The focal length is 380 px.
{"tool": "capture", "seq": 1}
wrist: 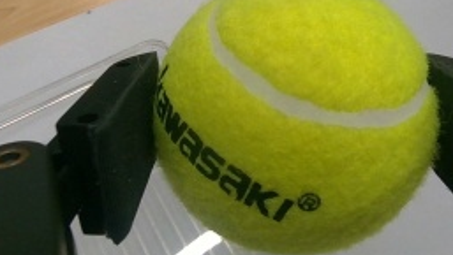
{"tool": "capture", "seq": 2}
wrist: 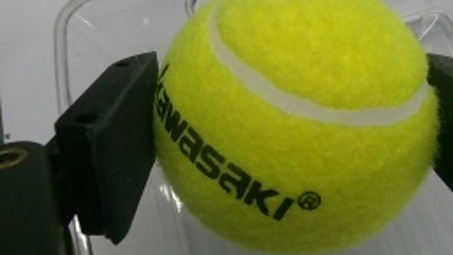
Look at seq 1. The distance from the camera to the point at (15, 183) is seven centimetres.
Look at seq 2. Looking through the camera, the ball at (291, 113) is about eight centimetres away.
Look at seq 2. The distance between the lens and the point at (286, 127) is eight centimetres.
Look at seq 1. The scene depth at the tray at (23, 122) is twenty-seven centimetres.
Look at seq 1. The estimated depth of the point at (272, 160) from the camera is eight centimetres.
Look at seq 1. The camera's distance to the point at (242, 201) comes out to eight centimetres.
